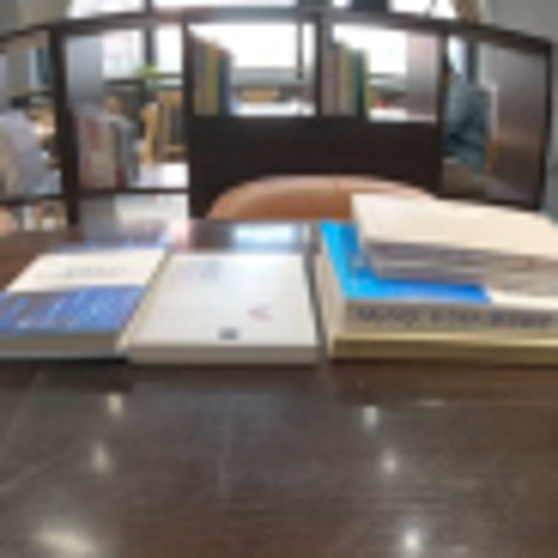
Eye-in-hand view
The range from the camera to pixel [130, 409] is 36.8 cm.
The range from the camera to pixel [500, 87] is 194.5 cm.
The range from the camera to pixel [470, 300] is 43.8 cm.
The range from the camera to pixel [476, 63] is 526.2 cm.
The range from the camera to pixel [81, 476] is 30.0 cm.
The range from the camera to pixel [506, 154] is 193.9 cm.
